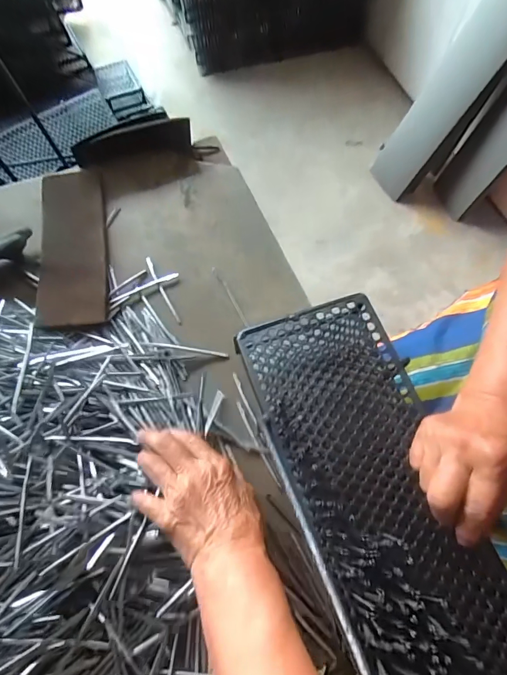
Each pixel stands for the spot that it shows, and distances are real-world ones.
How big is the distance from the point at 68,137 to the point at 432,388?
3.311 feet

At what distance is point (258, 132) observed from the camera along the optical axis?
127.3 centimetres

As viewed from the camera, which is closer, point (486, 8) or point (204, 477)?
point (204, 477)

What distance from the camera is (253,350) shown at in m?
0.41

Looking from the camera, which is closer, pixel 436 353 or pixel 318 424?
pixel 318 424

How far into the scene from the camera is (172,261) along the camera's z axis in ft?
1.76

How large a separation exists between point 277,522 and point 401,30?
251.0cm

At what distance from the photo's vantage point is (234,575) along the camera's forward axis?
11.96 inches

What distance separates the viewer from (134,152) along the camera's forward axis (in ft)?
1.89

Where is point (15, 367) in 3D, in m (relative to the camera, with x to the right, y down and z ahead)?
(-0.272, 0.035, 0.457)

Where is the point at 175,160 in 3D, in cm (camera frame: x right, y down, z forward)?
(-11.6, -26.4, 59.5)

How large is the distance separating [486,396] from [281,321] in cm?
20.1

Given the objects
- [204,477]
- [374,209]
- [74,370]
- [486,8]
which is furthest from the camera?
[374,209]

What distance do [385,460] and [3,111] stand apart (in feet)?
3.74

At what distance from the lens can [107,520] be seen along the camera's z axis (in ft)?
1.25

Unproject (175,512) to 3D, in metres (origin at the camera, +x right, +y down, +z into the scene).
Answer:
(-0.067, 0.152, 0.346)

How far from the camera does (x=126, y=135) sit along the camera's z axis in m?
0.56

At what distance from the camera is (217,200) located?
0.57 m

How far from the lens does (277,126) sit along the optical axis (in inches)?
49.68

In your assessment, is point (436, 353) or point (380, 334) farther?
point (436, 353)

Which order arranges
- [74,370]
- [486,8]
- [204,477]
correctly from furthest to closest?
[486,8] → [74,370] → [204,477]

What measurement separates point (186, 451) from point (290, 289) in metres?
0.25

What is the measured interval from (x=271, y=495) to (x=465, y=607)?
189 millimetres
